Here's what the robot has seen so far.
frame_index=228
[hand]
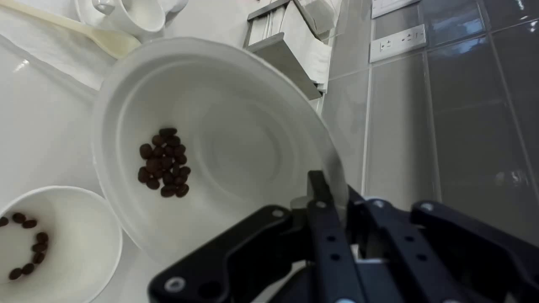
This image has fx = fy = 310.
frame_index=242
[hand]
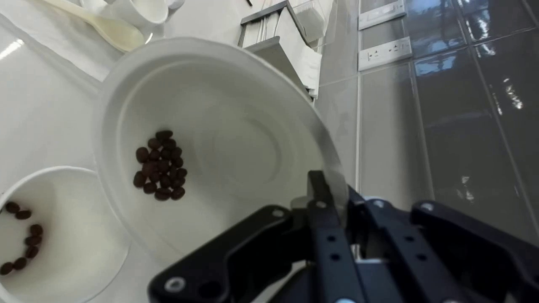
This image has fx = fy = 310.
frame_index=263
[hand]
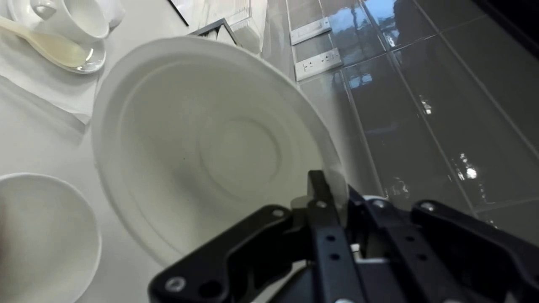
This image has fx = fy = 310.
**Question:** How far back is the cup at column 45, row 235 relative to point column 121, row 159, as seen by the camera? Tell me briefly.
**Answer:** That's about 4.0 centimetres.

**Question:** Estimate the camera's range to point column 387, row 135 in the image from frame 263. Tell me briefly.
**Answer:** Approximately 55.3 centimetres.

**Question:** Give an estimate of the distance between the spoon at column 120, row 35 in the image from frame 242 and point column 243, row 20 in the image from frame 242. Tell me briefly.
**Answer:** About 37.1 centimetres, straight-line.

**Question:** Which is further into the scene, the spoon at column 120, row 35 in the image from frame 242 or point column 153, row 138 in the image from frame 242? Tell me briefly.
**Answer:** That would be the spoon at column 120, row 35 in the image from frame 242.

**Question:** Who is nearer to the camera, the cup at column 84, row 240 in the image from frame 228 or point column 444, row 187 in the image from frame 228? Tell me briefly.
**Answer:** The cup at column 84, row 240 in the image from frame 228, it seems.

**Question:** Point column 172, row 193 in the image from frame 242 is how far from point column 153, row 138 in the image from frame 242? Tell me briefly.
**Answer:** Straight line: 4.1 centimetres.

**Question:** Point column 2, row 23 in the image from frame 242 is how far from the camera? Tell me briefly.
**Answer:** Estimated at 28.1 centimetres.

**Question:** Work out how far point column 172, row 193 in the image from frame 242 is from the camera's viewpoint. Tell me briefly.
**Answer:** It's 21.5 centimetres away.

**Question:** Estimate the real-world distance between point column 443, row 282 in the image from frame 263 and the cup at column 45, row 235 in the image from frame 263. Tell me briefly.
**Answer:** It comes to 26.4 centimetres.

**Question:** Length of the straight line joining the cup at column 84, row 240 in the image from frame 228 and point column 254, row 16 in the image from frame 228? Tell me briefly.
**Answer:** About 55.7 centimetres.

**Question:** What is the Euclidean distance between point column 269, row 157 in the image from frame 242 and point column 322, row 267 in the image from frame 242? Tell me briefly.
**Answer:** They're about 11.7 centimetres apart.

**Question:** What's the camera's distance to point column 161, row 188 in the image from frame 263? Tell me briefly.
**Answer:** That's 21.2 centimetres.

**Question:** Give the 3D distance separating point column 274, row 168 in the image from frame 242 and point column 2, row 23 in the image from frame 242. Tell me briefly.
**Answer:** roughly 28.9 centimetres

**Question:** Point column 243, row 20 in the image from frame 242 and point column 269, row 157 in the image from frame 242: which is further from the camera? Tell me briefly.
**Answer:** That's point column 243, row 20 in the image from frame 242.

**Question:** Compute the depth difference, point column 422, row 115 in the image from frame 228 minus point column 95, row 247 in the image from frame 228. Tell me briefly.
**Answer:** 27.1 centimetres more distance.

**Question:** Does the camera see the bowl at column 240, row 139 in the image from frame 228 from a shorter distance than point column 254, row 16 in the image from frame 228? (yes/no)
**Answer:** yes

